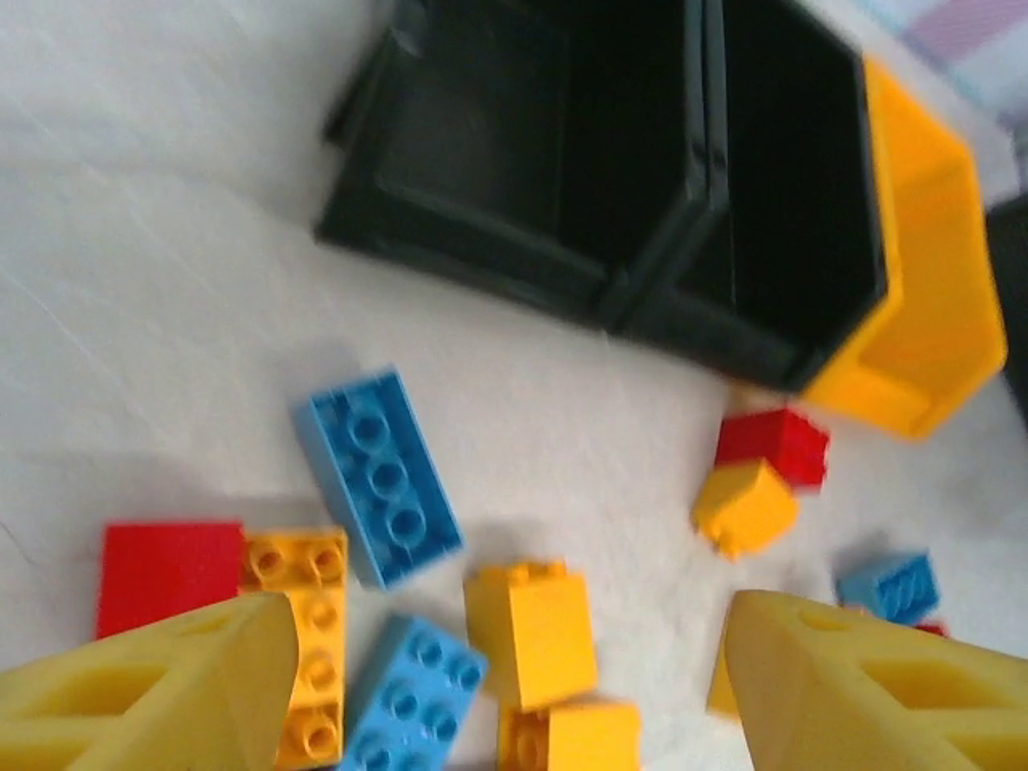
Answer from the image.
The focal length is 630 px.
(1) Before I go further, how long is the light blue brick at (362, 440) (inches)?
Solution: 2.5 inches.
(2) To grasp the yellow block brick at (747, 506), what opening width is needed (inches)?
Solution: 1.7 inches.
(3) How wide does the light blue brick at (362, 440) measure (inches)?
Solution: 1.4 inches.
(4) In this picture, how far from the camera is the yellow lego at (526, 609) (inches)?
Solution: 8.1 inches.
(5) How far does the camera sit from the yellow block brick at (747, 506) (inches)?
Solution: 11.2 inches.
